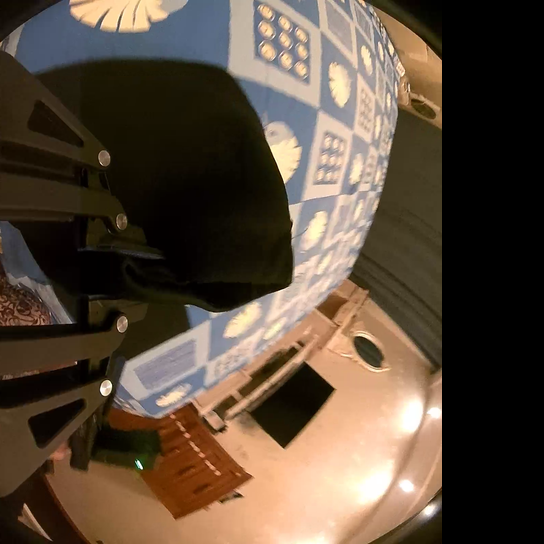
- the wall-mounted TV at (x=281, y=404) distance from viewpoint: 1.5 m.
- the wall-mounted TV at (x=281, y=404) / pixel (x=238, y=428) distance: 0.5 m.
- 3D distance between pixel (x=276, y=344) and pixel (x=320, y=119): 2.0 m.
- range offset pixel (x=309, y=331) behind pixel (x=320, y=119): 1.8 m.
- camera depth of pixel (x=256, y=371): 1.8 m.
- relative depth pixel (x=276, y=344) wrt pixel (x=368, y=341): -0.4 m.
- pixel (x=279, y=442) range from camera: 1.2 m.
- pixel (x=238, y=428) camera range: 1.5 m.
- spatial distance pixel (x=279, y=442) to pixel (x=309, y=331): 1.3 m.
